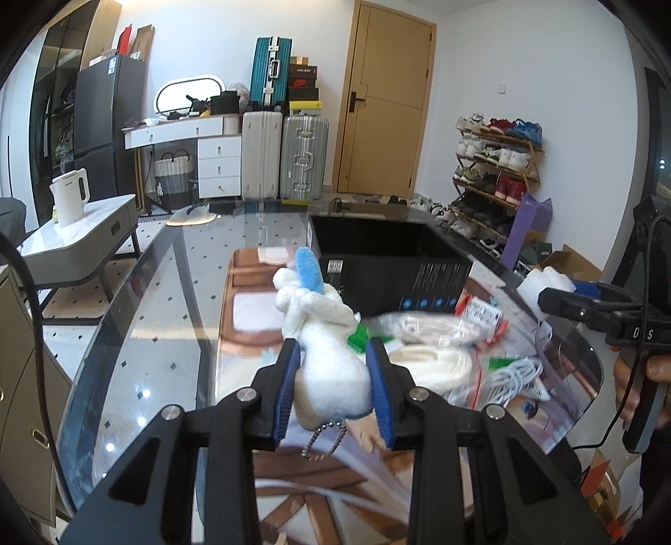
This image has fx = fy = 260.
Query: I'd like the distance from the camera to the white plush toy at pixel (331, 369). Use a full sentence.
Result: In this image, the depth of the white plush toy at pixel (331, 369) is roughly 0.104m.
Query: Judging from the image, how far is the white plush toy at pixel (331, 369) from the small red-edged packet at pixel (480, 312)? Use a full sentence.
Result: The distance separating the white plush toy at pixel (331, 369) and the small red-edged packet at pixel (480, 312) is roughly 0.240m.
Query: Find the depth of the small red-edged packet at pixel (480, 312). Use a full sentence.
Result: From the viewpoint of this photo, the small red-edged packet at pixel (480, 312) is 0.268m away.
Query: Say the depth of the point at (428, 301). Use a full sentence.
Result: The point at (428, 301) has a depth from the camera of 0.279m.
